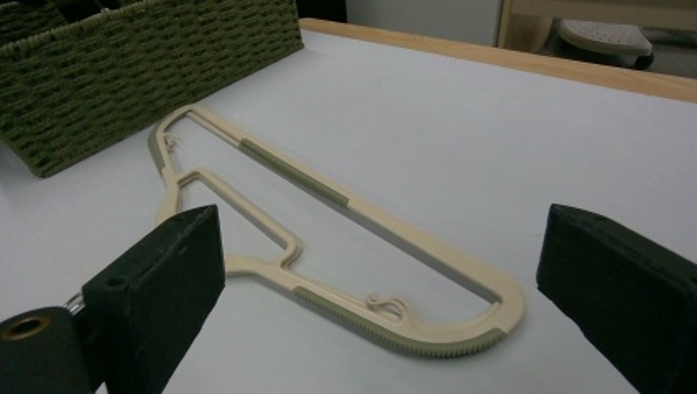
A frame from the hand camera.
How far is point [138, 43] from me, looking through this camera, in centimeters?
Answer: 37.9
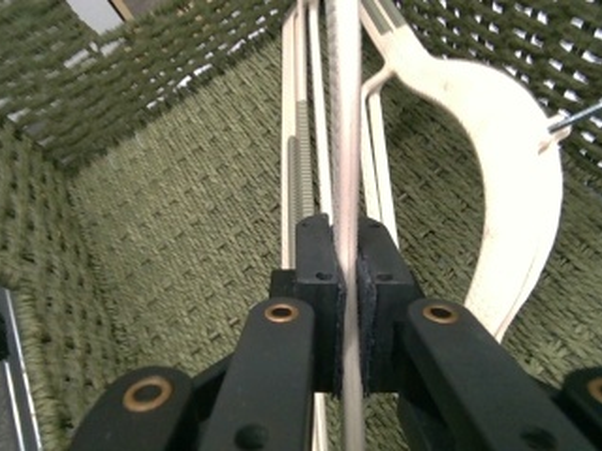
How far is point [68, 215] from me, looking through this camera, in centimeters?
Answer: 26.7
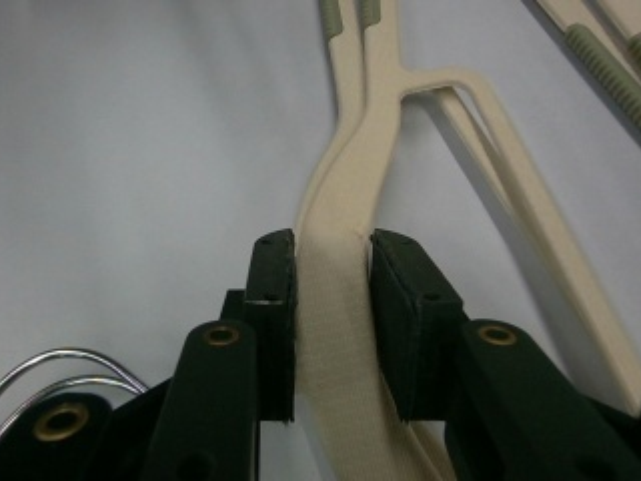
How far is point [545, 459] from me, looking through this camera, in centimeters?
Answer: 4.6
